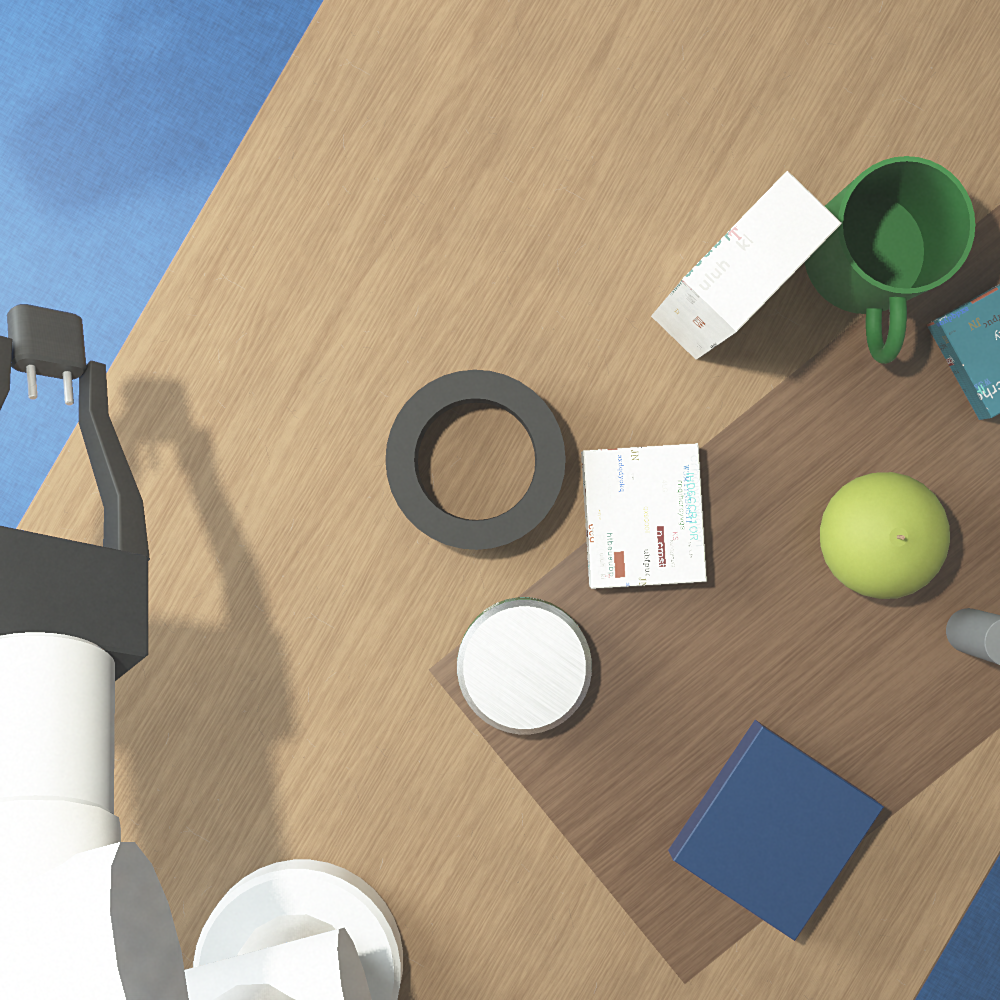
| the box @ (746, 267) camera depth | 87.9 cm |
| camera-nearest of the mug @ (892, 244) and the charger @ (47, 346) | the charger |
| depth to the surface at (393, 391) | 106.4 cm |
| depth at the surface at (6, 61) | 188.8 cm |
| farther item, the surface at (174, 821) vs the surface at (37, 711) | the surface at (174, 821) |
| the mug @ (892, 244) / the charger @ (47, 346) distance | 54.4 cm |
| real distance the box @ (746, 267) to the surface at (46, 289) | 120.9 cm |
